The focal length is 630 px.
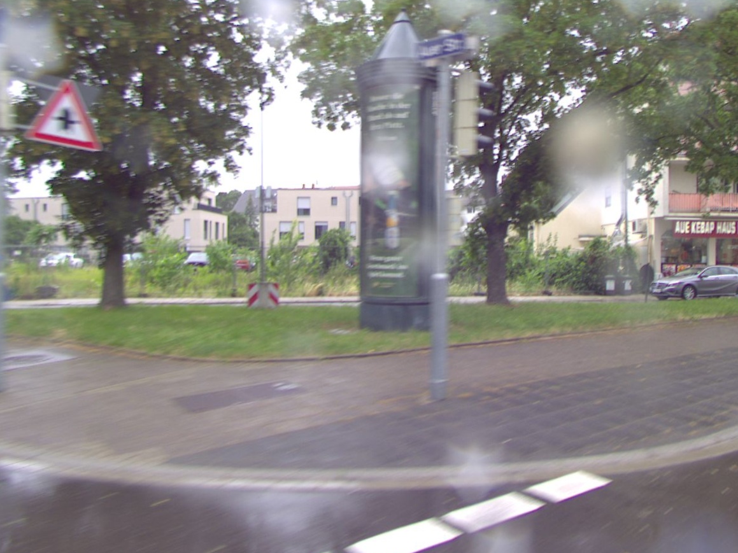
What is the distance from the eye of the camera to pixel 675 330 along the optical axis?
11212 mm

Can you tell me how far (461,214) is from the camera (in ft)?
20.3

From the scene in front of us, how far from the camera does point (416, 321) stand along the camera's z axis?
1035cm

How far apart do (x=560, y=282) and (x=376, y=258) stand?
22198 millimetres

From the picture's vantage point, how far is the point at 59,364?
7777 mm

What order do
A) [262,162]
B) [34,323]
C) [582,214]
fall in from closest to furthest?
[34,323], [262,162], [582,214]

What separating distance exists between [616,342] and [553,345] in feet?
3.66

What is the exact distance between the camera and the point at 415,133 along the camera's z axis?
33.7 ft

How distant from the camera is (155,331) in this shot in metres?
10.2

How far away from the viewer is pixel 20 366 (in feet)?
25.7

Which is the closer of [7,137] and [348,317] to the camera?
[7,137]

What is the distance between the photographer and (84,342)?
9588 mm

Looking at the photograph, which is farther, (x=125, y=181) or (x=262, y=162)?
(x=262, y=162)

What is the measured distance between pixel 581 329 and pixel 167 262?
1234 inches

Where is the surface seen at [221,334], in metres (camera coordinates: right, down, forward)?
(-2.26, 0.86, 9.93)

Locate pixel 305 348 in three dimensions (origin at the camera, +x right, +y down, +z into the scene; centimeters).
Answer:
(-81, 90, 835)

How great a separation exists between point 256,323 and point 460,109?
6571 millimetres

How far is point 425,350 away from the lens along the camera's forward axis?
27.9 ft

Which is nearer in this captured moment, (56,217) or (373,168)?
(373,168)

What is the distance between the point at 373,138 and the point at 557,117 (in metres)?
5.50

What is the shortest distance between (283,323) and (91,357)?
12.4 feet

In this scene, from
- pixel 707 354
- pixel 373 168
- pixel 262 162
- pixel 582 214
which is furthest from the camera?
pixel 582 214

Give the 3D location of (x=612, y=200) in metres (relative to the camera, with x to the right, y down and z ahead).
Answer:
(15.68, -4.71, 39.81)
